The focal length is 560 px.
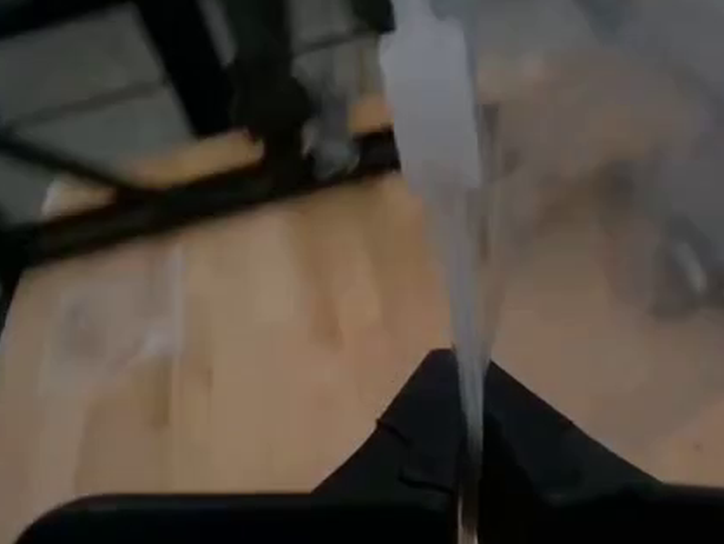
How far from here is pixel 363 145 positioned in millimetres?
734

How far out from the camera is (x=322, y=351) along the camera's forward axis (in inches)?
21.55

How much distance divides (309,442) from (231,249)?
0.906 feet

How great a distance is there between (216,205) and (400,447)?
2.230 feet

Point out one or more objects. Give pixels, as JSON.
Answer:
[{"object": "clear zipper bag", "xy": [707, 174]}]

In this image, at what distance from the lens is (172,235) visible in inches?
27.97

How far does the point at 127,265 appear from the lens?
2.260 ft

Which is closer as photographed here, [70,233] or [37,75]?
[70,233]

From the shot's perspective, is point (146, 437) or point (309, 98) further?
point (309, 98)

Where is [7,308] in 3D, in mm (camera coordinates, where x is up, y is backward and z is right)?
(-43, -678, -411)

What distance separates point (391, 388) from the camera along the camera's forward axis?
1.657ft

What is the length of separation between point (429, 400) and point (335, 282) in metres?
0.528

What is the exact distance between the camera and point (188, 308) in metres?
0.622

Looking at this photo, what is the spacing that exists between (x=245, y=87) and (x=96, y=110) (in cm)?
218.4

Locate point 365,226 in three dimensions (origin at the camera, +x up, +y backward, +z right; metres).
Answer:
(0.052, -0.654, 0.005)

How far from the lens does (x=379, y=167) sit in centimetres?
71.2

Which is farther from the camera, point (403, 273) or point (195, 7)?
point (195, 7)

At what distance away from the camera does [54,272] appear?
0.708 m
